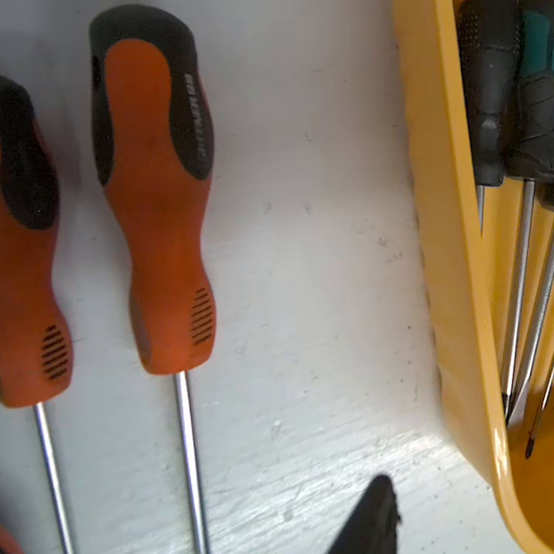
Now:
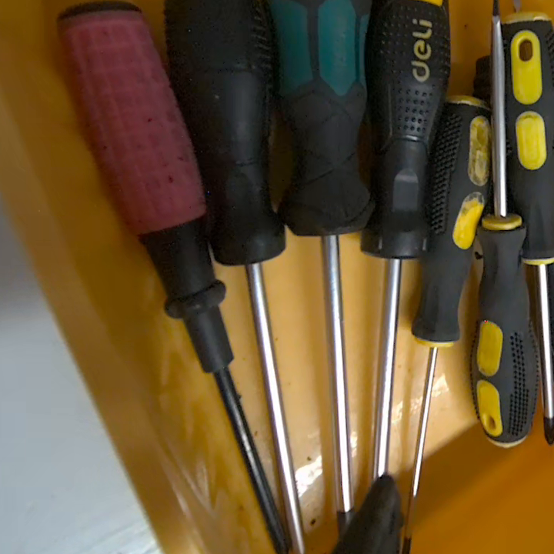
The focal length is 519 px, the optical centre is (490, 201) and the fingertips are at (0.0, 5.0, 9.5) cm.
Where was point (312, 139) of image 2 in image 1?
[534, 111]
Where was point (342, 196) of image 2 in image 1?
[550, 153]
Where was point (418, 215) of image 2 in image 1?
out of view
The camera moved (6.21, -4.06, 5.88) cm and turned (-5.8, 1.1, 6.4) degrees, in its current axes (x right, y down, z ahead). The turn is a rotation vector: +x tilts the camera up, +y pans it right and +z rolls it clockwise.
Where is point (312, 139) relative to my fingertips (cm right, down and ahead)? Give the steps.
In image 1: (534, 111)
Lens distortion: small
With the camera's turn undone = (534, 111) rotated by (5.8, -1.1, -6.4) degrees = (511, 52)
Disparity in x = 511 - 312 = 199 px
Pixels from centre = 511 - 490 = 21 px
Depth = (focal length * move right - pixels from centre * move ahead) / disparity = (519 * 6.21 - 21 * 5.88) / 199 = (3222.99 - 123.48) / 199 = 3099.51 / 199 = 15.6 cm
Right of the camera ~ -5.4 cm
Down from the camera ~ -1.7 cm
From the fingertips = (right, down, depth) - fingertips = (-5.4, -1.7, 15.6) - (0.0, 5.0, 9.5) = (-5.4, -6.7, 6.1) cm
Between the fingers? no
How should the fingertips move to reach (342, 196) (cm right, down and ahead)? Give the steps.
In image 1: (550, 153)
Lens distortion: small
With the camera's turn undone = (550, 153) rotated by (5.8, -1.1, -6.4) degrees = (532, 94)
Disparity in x = 532 - 342 = 190 px
Pixels from centre = 532 - 490 = 42 px
Depth = (focal length * move right - pixels from centre * move ahead) / disparity = (519 * 6.21 - 42 * 5.88) / 190 = (3222.99 - 246.96) / 190 = 2976.03 / 190 = 15.7 cm
Right of the camera = (x - centre x) * depth / focal length = (342 - 490) * 15.7 / 519 = -4.5 cm
Down from the camera = (y - centre y) * depth / focal length = (196 - 201) * 15.7 / 519 = -0.2 cm
From the fingertips = (right, down, depth) - fingertips = (-4.5, -0.2, 15.7) - (0.0, 5.0, 9.5) = (-4.5, -5.2, 6.2) cm
Between the fingers? no
